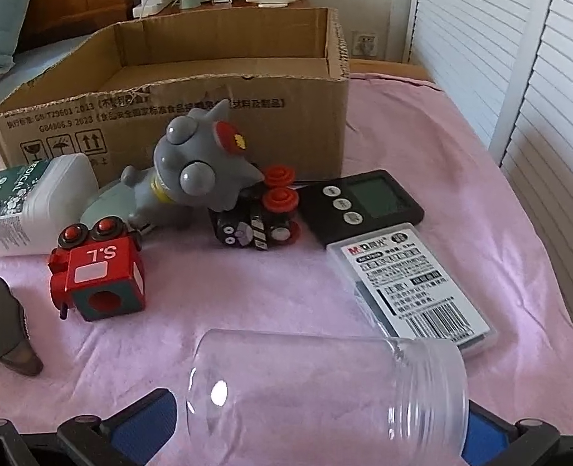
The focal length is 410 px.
A string stretched from point [183, 206] to point [264, 72] would measure 0.238 meters.
A string stretched from point [276, 254] to point [202, 210] would measure 0.061 meters.
A string stretched from point [528, 155] to point [505, 272] would measure 0.421 meters.
Relative to the camera, point [528, 155] sits at a depth of 0.537 meters.
Point [505, 272] is at a depth of 0.214 meters.
Depth-wise, of point [355, 188] and point [264, 72], the nearer is point [355, 188].
Point [183, 206] is at a depth of 0.227 meters.
